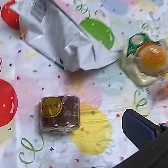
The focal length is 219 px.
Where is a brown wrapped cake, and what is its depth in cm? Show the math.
Position in the image: (60, 113)
Edge pixels: (39, 114), (80, 114)
Span in pixels = 80 − 39 = 41 px
Real span ≈ 3.7 cm
Distance from the camera = focal length × real span ÷ span in pixels = 219 × 3.7 ÷ 41 = 19.8 cm
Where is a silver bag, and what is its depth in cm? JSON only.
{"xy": [55, 33], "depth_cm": 24.0}
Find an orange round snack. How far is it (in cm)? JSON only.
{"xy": [149, 58], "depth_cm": 22.3}
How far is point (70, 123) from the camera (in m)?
0.180
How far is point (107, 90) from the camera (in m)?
0.227
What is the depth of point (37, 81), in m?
0.226
